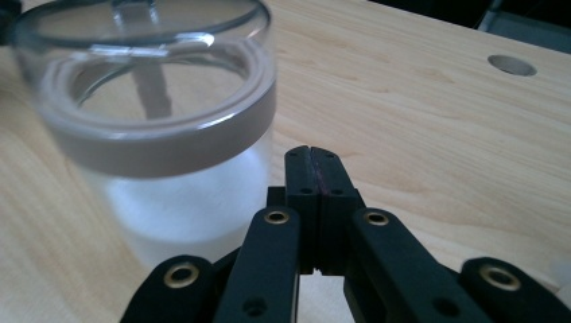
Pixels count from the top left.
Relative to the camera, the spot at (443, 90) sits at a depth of 28cm.
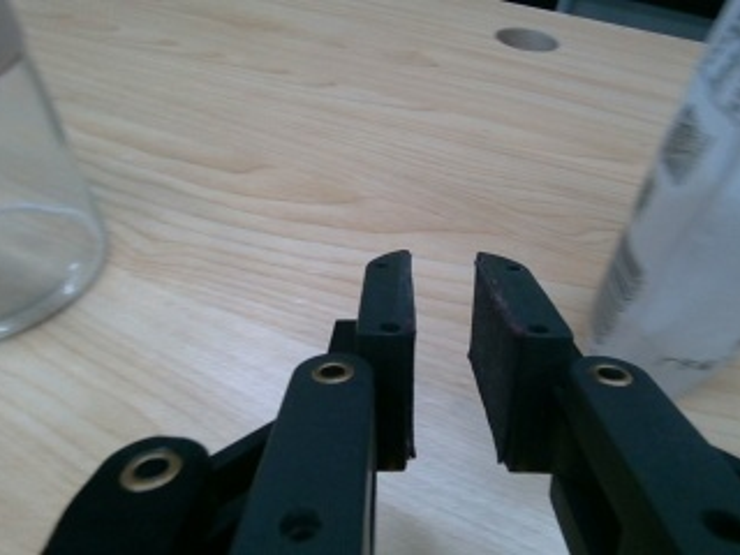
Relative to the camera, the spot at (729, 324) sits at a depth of 12cm.
